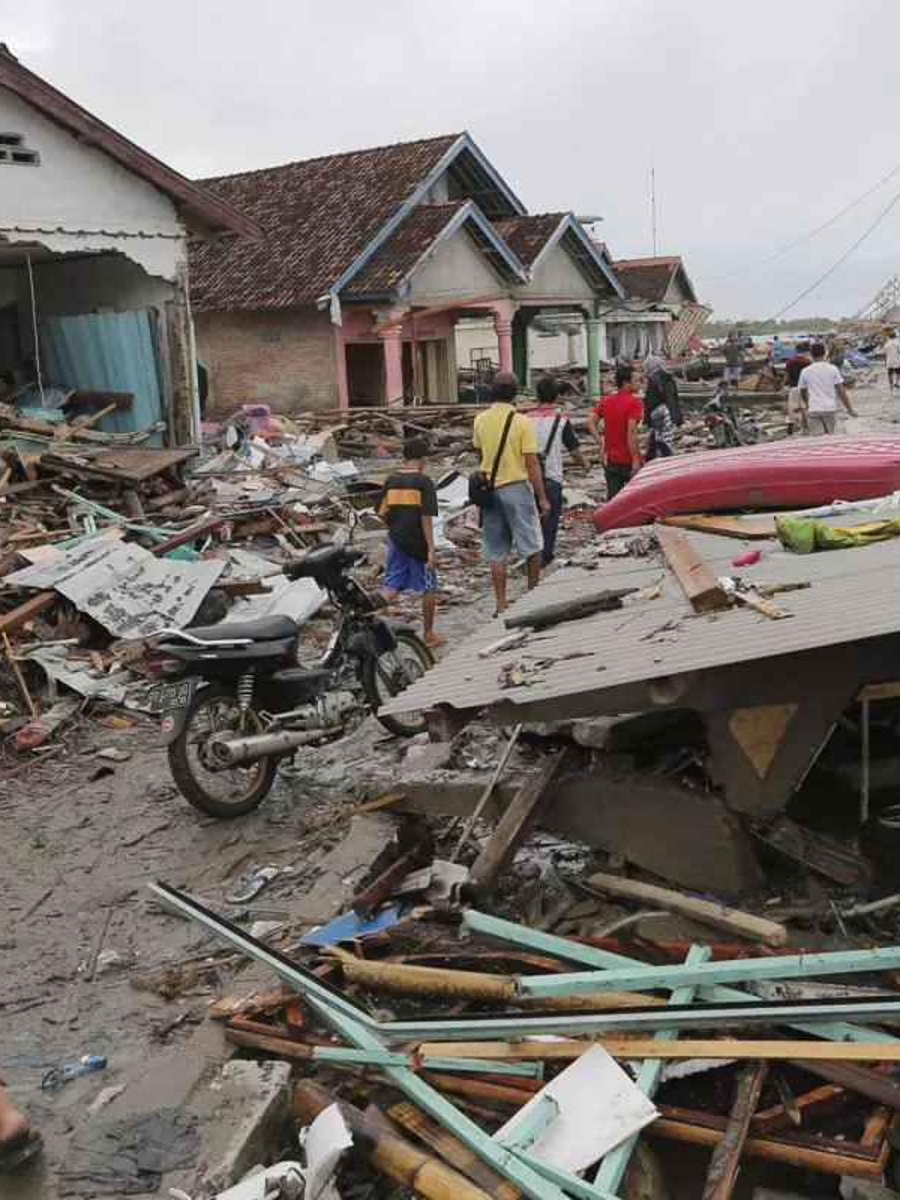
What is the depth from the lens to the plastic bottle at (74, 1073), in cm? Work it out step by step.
Opposite edges: (42, 1081), (106, 1058)
Physical size parallel to the image plane ≈ 22.8 cm
Apparent size = √((106 − 42)² + (1081 − 1058)²) = 68 px
Focal length ≈ 1180 px
Distance from the camera = focal length × physical size ÷ apparent size = 1180 × 22.8 ÷ 68 = 395.6 cm
